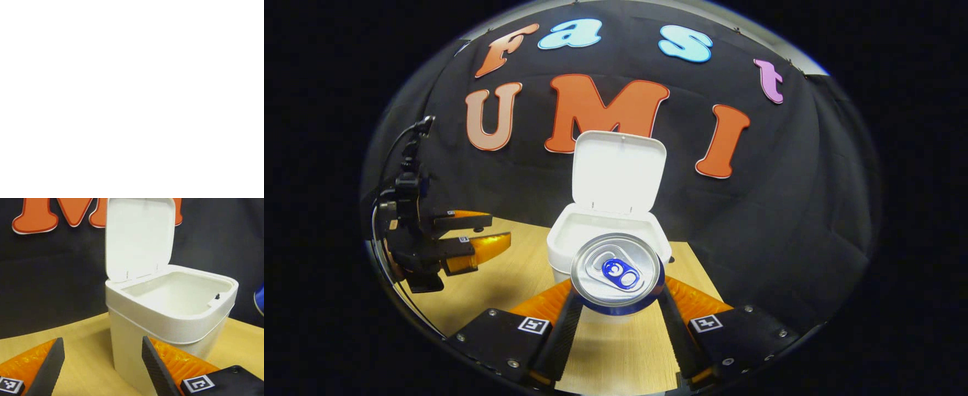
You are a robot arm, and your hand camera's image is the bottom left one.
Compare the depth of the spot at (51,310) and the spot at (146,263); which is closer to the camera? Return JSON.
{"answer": "spot at (146,263)"}
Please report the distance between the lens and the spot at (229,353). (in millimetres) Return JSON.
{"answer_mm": 455}
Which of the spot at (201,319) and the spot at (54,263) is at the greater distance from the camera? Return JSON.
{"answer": "spot at (54,263)"}
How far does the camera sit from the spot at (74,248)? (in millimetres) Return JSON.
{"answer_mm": 410}
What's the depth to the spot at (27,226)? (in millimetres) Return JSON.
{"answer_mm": 291}
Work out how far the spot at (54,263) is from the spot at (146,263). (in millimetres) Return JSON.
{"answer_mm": 237}
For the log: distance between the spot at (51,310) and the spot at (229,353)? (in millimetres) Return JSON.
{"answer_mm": 572}
